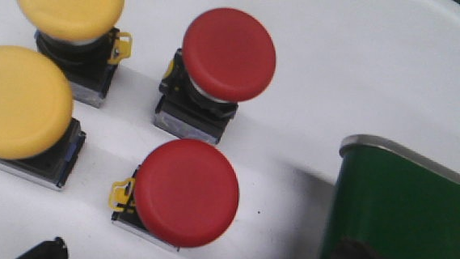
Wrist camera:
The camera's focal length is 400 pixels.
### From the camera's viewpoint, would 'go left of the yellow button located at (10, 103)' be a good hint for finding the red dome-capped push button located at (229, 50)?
no

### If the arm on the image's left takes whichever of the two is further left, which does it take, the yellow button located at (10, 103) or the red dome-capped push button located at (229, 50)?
the yellow button

